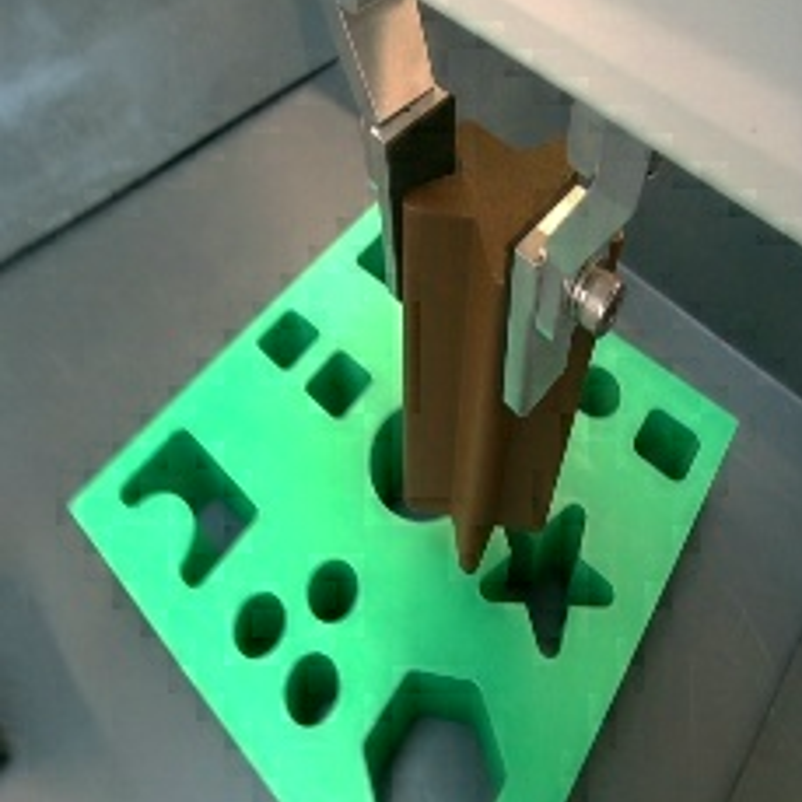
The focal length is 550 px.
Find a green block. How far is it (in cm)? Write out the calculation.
Location: (260, 527)
Opposite edges: (133, 437), (618, 680)
Size in the image = √((618 − 133)² + (680 − 437)²) = 542 px
Actual size ≈ 24.1 cm
Depth = focal length × actual size ÷ size in the image = 550 × 24.1 ÷ 542 = 24.5 cm
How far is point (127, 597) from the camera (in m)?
0.286
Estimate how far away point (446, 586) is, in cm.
23.4
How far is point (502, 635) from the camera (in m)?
0.224
